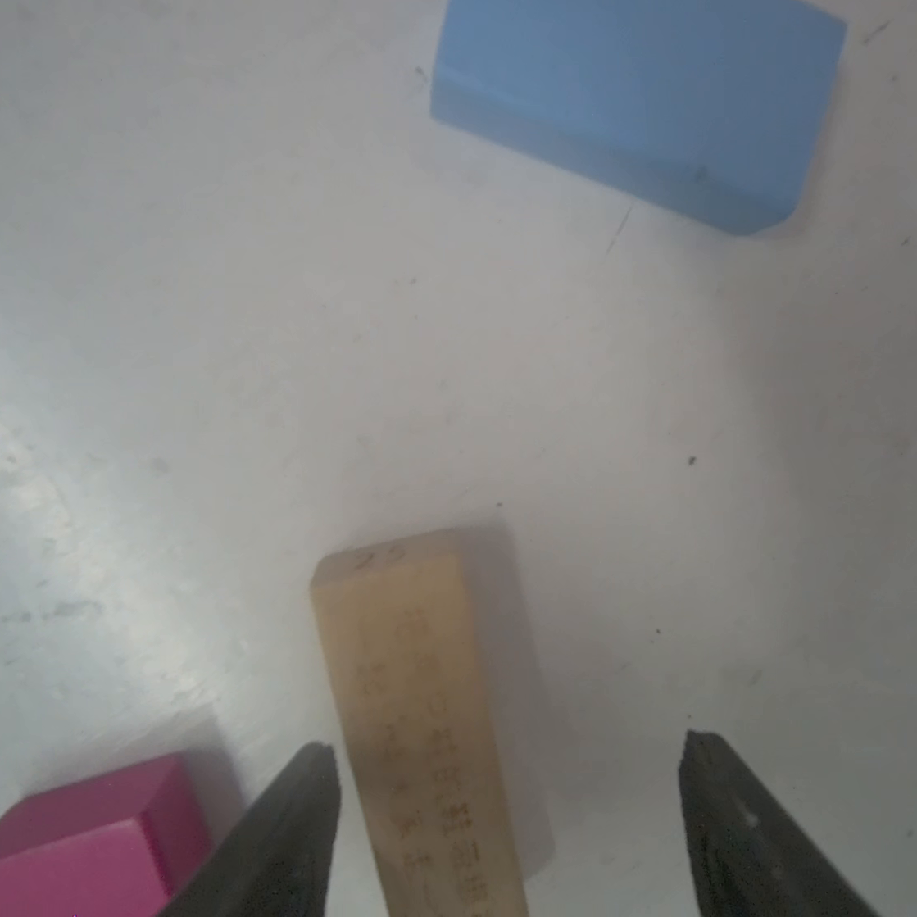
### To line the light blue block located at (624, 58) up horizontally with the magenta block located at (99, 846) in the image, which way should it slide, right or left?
left

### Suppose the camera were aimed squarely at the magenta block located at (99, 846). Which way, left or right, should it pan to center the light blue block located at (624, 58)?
right

